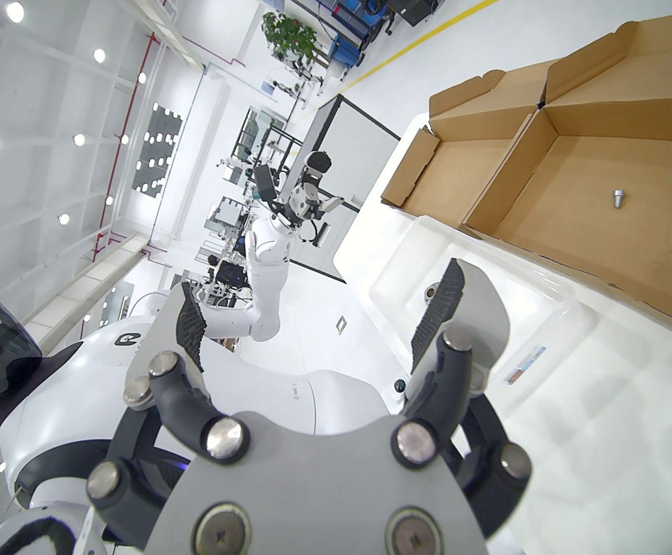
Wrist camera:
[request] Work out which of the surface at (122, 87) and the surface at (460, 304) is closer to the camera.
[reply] The surface at (460, 304)
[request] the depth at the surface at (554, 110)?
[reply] 13.5 inches
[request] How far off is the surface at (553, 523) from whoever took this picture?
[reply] 9.3 inches
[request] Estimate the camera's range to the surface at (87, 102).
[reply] 156.4 inches
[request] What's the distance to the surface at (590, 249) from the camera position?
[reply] 11.7 inches
